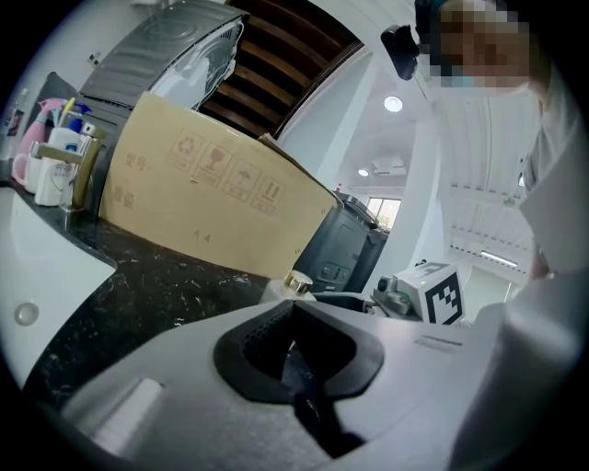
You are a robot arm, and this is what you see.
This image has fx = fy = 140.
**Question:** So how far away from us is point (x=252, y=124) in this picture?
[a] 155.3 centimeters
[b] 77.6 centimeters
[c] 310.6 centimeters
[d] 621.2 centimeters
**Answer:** a

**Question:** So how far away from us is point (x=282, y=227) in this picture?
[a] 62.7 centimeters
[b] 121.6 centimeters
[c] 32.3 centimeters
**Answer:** c

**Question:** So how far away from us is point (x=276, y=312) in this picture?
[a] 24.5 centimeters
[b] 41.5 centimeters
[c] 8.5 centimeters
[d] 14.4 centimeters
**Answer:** c

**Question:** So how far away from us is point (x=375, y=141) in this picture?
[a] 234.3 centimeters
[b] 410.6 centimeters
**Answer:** b

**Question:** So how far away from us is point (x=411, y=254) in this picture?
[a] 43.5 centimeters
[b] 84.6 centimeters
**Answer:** b

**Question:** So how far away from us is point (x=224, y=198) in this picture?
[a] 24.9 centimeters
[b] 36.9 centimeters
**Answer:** a

